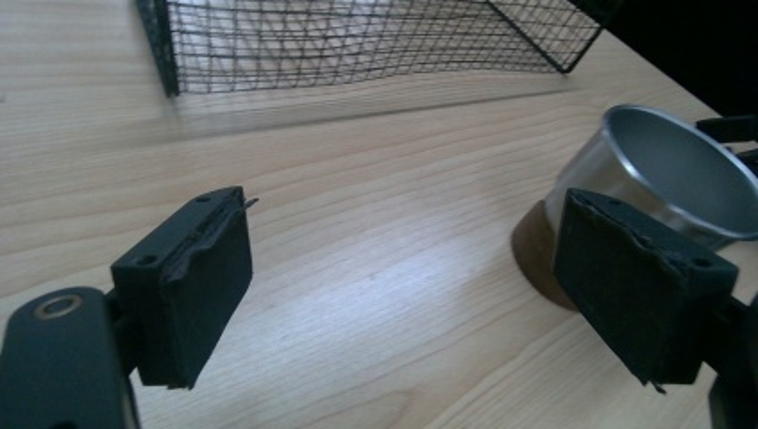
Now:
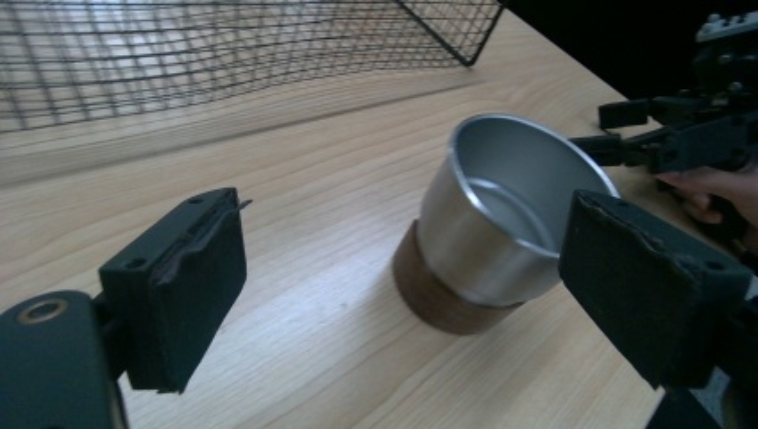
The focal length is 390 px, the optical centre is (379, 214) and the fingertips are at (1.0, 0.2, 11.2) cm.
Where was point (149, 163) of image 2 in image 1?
[300, 130]
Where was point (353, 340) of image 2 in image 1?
[470, 308]
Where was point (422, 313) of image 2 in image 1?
[541, 287]
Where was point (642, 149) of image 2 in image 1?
[755, 163]
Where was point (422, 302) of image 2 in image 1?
[543, 277]
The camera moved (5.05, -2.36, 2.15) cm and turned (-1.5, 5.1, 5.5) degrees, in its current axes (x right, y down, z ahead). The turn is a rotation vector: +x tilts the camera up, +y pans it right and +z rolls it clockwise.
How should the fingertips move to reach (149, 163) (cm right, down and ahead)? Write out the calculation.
Match in image 1: (300, 130)
Lens distortion: small
With the camera's turn undone = (300, 130) rotated by (1.5, -5.1, -5.5) degrees = (254, 127)
Shift in x = 254 - 149 = 105 px
Pixels from centre = 254 - 379 = -125 px
Depth = (focal length * move right - pixels from centre * move ahead) / shift = (390 * 5.05 - (-125) * 2.15) / 105 = (1969.5 - (-268.75)) / 105 = 2238.25 / 105 = 21.3 cm
Right of the camera = (x - centre x) * depth / focal length = (149 - 379) * 21.3 / 390 = -12.6 cm
Down from the camera = (y - centre y) * depth / focal length = (163 - 214) * 21.3 / 390 = -2.8 cm
Offset = (right, down, depth) - fingertips = (-12.6, -2.8, 21.3) - (1.0, 0.2, 11.2) = (-13.6, -3.0, 10.1) cm
If I closed now, would that point be between the fingertips? no
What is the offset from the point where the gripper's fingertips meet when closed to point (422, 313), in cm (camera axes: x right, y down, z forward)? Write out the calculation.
Match in image 1: (541, 287)
Lens distortion: small
With the camera's turn undone = (541, 287) rotated by (1.5, -5.1, -5.5) degrees = (507, 261)
Shift in x = 507 - 422 = 85 px
Pixels from centre = 507 - 379 = 128 px
Depth = (focal length * move right - pixels from centre * move ahead) / shift = (390 * 5.05 - 128 * 2.15) / 85 = (1969.5 - 275.2) / 85 = 1694.3 / 85 = 19.9 cm
Right of the camera = (x - centre x) * depth / focal length = (422 - 379) * 19.9 / 390 = 2.2 cm
Down from the camera = (y - centre y) * depth / focal length = (313 - 214) * 19.9 / 390 = 5.1 cm
Offset = (right, down, depth) - fingertips = (2.2, 5.1, 19.9) - (1.0, 0.2, 11.2) = (1.2, 4.9, 8.7) cm
If I closed now, would that point be between the fingertips? no
